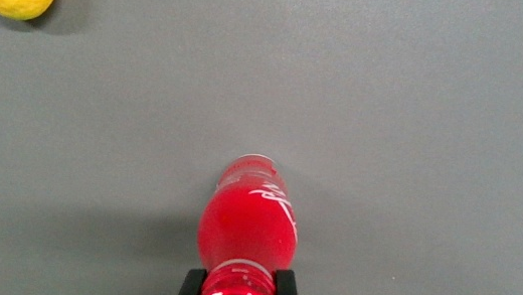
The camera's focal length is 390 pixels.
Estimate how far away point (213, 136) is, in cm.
29.7
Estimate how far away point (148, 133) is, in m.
0.294
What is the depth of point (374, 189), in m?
0.308
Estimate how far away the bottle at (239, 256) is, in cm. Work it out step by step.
Actual size ≈ 4.1 cm
Edge pixels: (201, 256), (292, 258)
Size in the image = √((292 - 201)² + (258 - 256)²) = 91 px
Depth = focal length · actual size / size in the image = 390 · 4.1 / 91 = 17.6 cm
